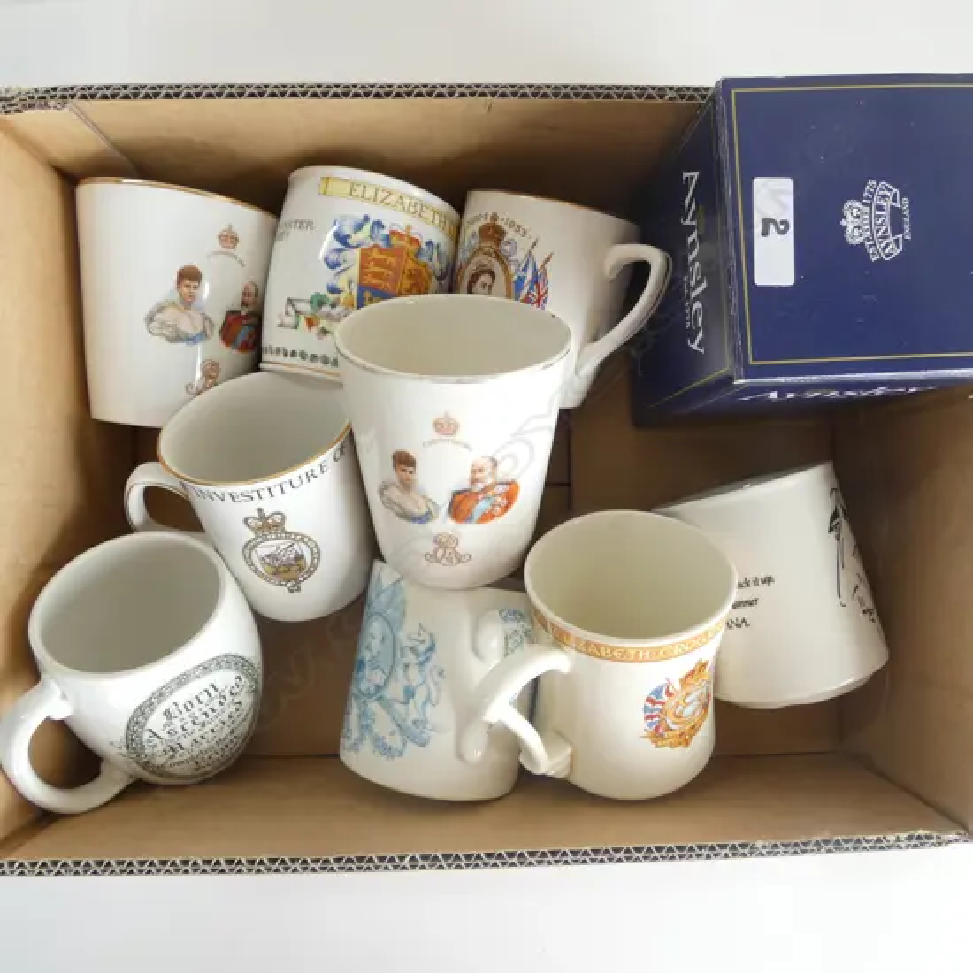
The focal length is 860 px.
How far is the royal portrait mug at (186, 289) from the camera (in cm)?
36.7
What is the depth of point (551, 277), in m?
0.342
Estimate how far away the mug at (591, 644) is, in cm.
36.0
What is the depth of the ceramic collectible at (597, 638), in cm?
36.0
